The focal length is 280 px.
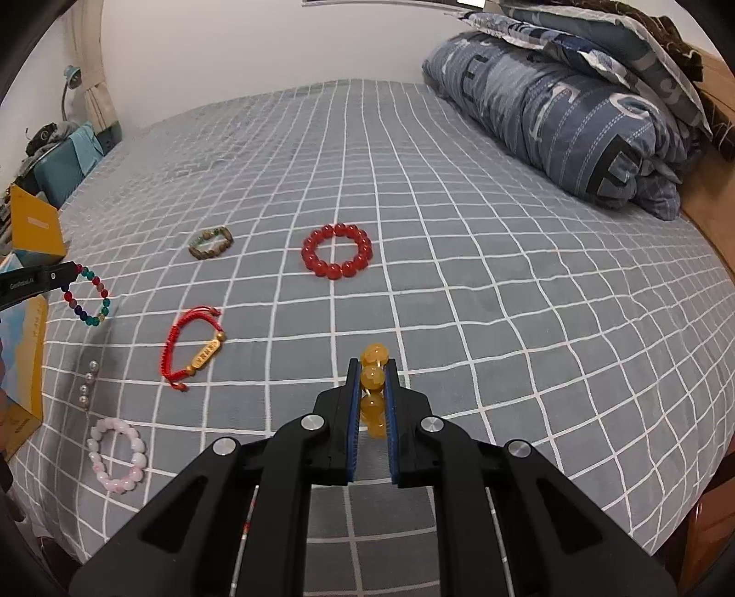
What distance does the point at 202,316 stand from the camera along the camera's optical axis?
21.2cm

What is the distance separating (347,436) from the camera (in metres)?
0.071

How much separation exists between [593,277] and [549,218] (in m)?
0.113

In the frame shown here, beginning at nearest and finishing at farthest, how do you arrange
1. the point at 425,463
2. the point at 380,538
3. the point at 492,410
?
the point at 425,463, the point at 380,538, the point at 492,410

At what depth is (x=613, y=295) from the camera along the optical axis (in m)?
0.227

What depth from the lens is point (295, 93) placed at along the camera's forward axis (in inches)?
31.37

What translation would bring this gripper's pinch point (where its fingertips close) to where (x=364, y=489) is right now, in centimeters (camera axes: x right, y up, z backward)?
(-0.8, -7.6, -1.0)

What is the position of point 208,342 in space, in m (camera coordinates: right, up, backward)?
(-0.136, -0.035, -0.199)

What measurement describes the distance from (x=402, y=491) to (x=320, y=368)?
10.0cm

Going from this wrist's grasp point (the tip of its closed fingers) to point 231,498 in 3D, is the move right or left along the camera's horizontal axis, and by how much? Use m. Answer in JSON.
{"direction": "left", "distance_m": 0.035}

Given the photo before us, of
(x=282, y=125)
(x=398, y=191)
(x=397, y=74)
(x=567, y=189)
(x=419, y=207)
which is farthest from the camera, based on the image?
(x=397, y=74)

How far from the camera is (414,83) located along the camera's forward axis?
0.856m

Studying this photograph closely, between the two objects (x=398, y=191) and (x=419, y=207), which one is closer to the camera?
(x=419, y=207)

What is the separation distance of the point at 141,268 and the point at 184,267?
8.2 centimetres

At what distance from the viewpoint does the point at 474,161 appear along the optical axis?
1.555 feet

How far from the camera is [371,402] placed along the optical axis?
111mm

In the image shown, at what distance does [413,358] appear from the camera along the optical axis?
7.85 inches

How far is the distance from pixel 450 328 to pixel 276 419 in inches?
5.74

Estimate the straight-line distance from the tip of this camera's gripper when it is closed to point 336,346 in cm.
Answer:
8.1

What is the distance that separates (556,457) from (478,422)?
0.067 metres

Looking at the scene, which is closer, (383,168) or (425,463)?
(425,463)

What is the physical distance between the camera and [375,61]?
2.610 feet

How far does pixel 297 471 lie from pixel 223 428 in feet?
0.467

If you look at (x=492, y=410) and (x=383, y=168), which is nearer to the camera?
(x=492, y=410)

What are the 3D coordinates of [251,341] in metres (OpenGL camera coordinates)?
(-0.097, -0.033, -0.204)

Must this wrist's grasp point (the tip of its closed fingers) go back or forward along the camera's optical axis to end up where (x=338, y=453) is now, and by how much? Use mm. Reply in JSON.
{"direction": "back", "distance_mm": 64}

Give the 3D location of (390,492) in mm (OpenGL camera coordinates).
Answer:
(9, -113, -138)
